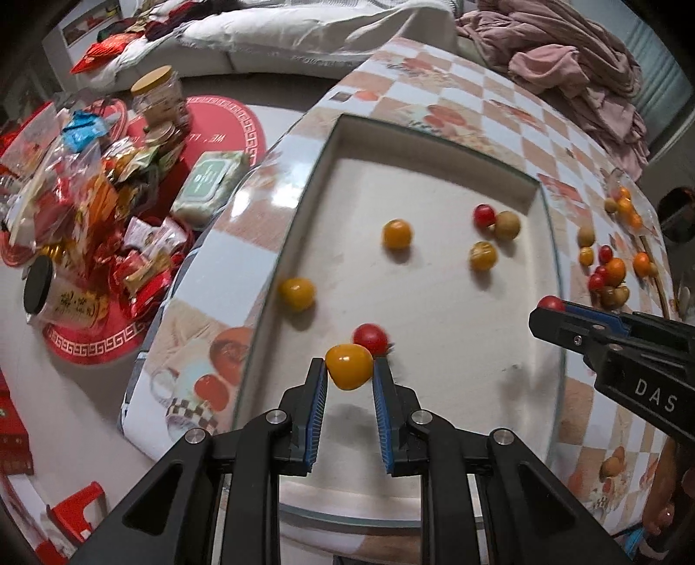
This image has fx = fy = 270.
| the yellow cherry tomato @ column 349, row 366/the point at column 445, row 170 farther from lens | the point at column 445, row 170 |
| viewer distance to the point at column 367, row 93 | 11 inches |
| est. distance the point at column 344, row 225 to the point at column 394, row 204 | 2 inches |
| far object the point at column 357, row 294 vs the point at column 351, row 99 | the point at column 351, row 99 |
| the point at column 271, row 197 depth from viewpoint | 8 inches |
